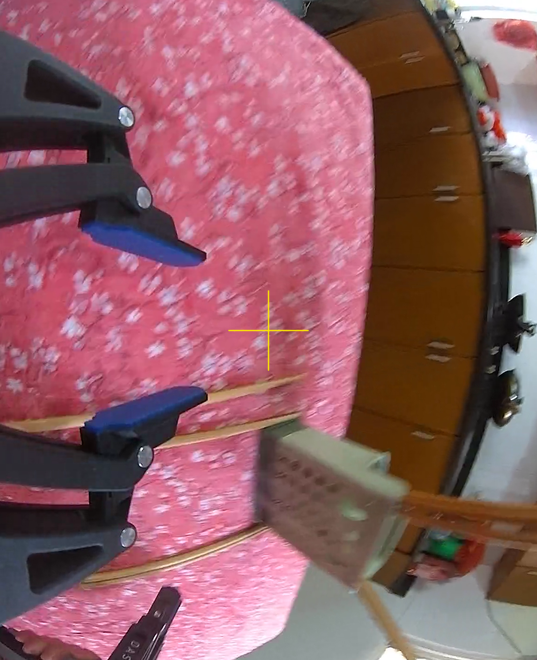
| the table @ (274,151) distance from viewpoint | 210 mm |
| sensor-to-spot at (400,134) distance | 1193 mm |
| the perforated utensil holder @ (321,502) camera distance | 202 mm |
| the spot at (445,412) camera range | 1096 mm |
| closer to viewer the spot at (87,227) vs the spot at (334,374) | The spot at (87,227) |
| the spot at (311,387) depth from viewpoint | 294 mm |
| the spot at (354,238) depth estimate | 312 mm |
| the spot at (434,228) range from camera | 1129 mm |
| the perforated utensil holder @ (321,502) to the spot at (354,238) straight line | 277 mm |
